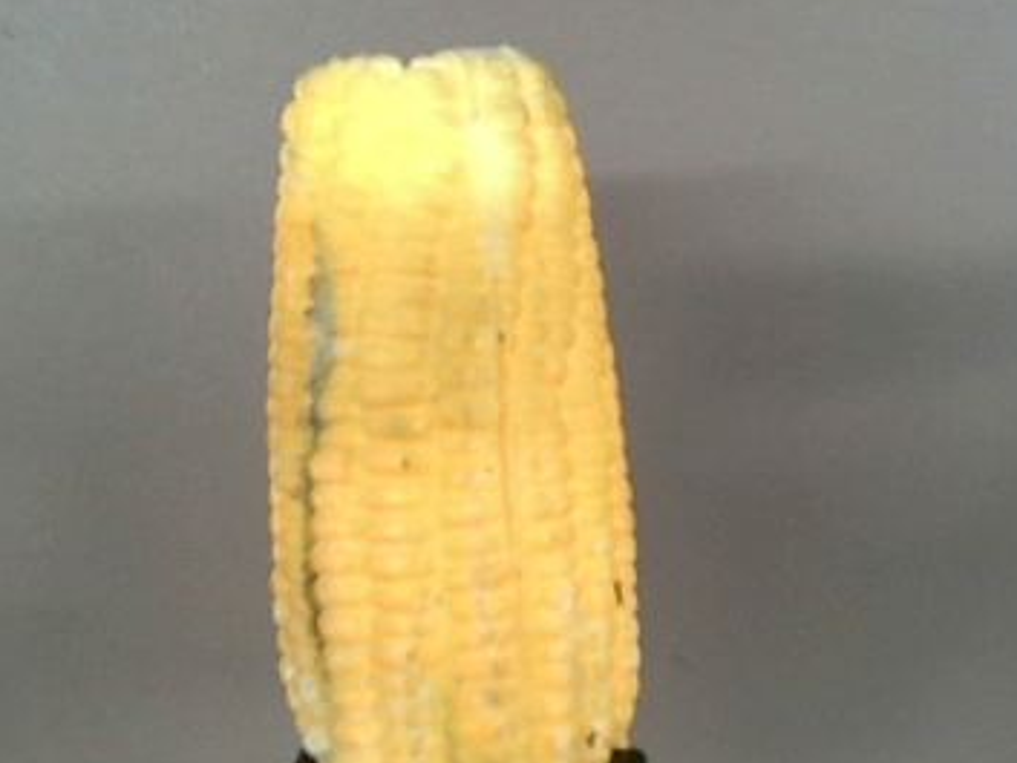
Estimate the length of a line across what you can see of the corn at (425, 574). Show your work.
Physical size ≈ 4.7 cm
Edges: (273, 581), (633, 566)
Size in pixels = √((633 - 273)² + (581 - 566)²) = 360 px
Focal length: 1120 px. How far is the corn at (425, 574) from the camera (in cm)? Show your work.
Depth = focal length · physical size / size in pixels = 1120 · 4.7 / 360 = 14.6 cm
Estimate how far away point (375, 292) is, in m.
0.134
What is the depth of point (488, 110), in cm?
13.4
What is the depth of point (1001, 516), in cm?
30.2
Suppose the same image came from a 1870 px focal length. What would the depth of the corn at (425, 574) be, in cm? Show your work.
Depth = focal length · physical size / size in pixels = 1870 · 4.7 / 360 = 24.4 cm
